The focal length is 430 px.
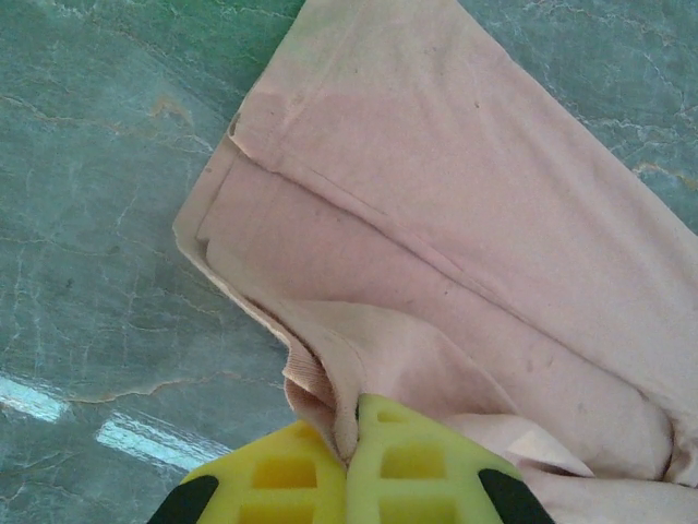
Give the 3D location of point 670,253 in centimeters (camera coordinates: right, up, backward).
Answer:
(25.0, 0.7, -32.4)

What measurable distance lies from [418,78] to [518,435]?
0.719 ft

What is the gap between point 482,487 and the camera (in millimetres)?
59

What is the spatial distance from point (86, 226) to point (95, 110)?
2.04 inches

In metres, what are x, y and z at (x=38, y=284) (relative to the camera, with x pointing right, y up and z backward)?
(-0.135, -0.009, -0.188)

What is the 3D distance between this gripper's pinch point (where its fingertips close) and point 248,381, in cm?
14.2

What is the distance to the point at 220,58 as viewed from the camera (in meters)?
0.207

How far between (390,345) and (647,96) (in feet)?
0.877

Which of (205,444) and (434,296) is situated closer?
(205,444)

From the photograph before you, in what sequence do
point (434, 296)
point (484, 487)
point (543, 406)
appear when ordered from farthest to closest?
point (543, 406)
point (434, 296)
point (484, 487)

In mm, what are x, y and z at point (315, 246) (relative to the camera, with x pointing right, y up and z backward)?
(-15, 9, -230)

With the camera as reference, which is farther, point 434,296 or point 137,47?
point 434,296

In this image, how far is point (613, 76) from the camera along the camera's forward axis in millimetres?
295

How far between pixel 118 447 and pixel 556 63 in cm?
33.8

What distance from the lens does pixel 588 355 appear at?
0.980ft

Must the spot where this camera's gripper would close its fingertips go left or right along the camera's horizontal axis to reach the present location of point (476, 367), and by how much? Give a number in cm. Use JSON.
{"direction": "right", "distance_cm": 8.0}

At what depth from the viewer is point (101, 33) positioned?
189mm

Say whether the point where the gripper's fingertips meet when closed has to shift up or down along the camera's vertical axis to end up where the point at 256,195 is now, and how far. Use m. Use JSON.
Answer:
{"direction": "up", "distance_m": 0.069}

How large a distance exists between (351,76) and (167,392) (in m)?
0.188

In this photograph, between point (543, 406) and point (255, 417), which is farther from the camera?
point (543, 406)

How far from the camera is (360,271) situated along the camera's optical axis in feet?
0.788

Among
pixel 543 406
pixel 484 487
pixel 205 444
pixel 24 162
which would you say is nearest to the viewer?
pixel 484 487

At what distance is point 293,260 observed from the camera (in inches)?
8.92

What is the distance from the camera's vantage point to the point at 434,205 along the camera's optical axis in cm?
25.3

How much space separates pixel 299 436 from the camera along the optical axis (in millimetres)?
76

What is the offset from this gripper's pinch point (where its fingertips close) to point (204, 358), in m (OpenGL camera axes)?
(-0.071, -0.013, -0.121)
